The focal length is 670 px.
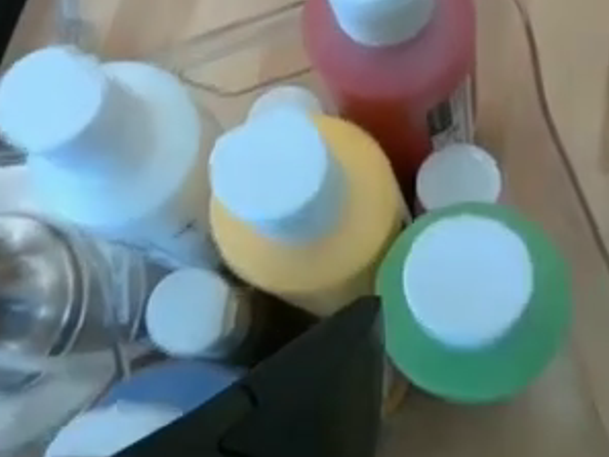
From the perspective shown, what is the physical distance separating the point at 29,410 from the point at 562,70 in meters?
0.283

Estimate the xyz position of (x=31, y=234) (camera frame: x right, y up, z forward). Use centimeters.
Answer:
(-11.0, -0.2, 30.7)

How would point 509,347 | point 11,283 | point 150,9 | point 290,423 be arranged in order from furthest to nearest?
point 150,9
point 11,283
point 509,347
point 290,423

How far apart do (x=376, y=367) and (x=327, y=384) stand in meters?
0.021

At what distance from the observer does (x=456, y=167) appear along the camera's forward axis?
0.207m

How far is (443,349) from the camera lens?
6.10 inches

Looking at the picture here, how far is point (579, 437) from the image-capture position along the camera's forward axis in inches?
10.60

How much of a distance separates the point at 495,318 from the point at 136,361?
0.667 feet

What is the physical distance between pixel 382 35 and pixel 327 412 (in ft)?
0.410

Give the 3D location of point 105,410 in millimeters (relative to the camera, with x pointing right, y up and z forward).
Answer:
(-39, -37, 148)

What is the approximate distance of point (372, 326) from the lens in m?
0.095

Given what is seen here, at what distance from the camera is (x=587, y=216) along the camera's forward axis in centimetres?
29.2

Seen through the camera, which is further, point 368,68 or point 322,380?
point 368,68

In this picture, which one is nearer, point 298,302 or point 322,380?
point 322,380

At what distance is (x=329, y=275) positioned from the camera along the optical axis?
17.3cm

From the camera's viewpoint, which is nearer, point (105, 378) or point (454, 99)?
point (454, 99)

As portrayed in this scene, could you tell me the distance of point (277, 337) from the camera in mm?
234

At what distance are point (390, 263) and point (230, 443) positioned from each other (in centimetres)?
10.9

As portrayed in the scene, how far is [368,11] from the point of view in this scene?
16.6 centimetres

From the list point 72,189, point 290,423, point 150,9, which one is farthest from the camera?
point 150,9

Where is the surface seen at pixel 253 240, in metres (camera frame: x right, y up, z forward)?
(-0.012, -0.003, 0.175)

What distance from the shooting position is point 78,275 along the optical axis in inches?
11.87

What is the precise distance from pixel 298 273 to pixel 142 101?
0.207 ft
